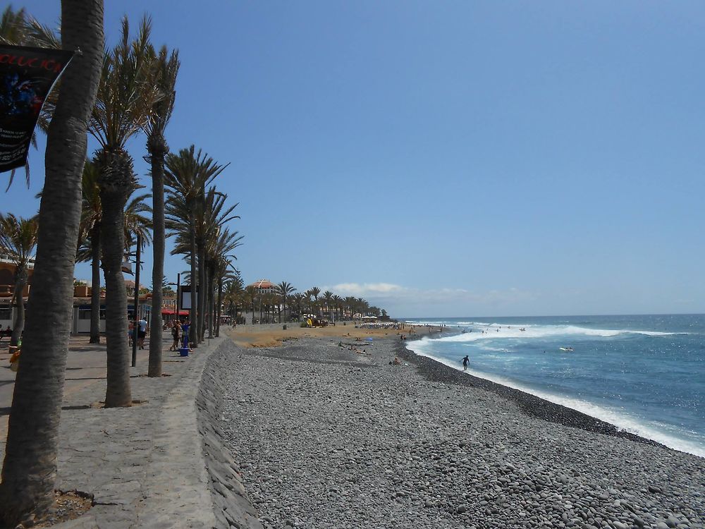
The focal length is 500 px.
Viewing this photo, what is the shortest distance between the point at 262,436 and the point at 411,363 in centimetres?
2535

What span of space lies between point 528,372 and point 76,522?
3314 cm

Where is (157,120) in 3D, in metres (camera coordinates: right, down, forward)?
(-4.96, -3.67, 12.59)

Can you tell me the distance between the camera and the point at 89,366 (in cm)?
1536

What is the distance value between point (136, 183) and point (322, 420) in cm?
670

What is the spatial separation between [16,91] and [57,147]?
1.72 feet

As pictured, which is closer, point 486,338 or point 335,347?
point 335,347

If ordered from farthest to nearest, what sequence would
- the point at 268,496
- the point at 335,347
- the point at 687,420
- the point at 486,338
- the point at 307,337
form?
1. the point at 486,338
2. the point at 307,337
3. the point at 335,347
4. the point at 687,420
5. the point at 268,496

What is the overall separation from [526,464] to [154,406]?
284 inches

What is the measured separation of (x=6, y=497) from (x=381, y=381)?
18586 millimetres

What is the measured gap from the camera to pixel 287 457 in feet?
28.8

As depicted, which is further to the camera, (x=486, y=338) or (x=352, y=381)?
(x=486, y=338)

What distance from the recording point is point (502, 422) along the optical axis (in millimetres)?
14656

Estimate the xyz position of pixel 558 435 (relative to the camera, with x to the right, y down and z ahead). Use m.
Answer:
(5.69, 4.74, 13.71)

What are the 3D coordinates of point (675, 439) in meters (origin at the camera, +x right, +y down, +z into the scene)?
(10.14, 5.51, 15.56)

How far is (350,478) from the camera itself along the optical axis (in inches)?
325

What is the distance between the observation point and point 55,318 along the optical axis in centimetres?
412

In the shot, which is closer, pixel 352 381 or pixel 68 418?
pixel 68 418

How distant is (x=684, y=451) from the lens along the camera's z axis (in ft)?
45.6

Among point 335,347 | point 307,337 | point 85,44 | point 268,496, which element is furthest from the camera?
point 307,337

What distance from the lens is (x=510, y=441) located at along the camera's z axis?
1199cm

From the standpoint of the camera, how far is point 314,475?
26.7ft

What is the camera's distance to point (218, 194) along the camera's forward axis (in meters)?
23.6
